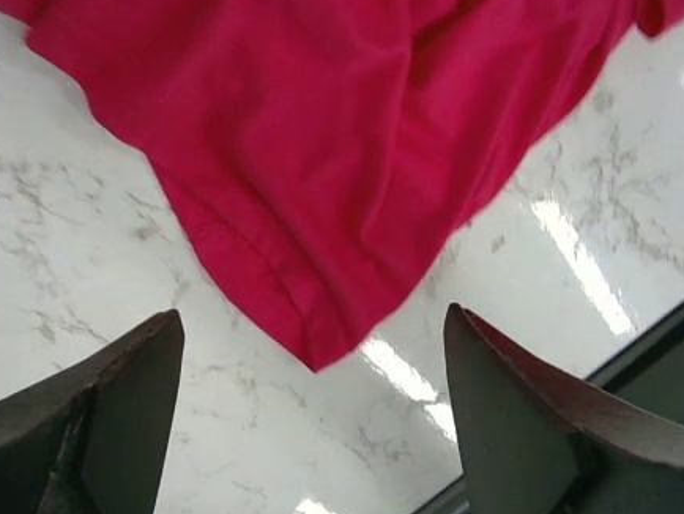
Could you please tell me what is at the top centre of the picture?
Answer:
It is a piece of red fabric.
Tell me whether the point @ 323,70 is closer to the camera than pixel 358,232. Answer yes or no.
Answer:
Yes
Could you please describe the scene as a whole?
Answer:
A crumpled red cloth lies on a glossy white surface with grey marble-like veining, with one corner pointing down the picture. Two dark gripper fingers reach in from the lower left and lower right, and bright streaks of light reflect off the surface.
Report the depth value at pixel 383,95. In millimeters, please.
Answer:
270
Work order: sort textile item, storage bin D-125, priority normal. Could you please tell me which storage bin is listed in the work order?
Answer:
Bin D-125.
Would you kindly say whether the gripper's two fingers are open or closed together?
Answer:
The gripper's fingers are open, with a gap between them.
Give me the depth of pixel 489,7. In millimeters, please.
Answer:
256
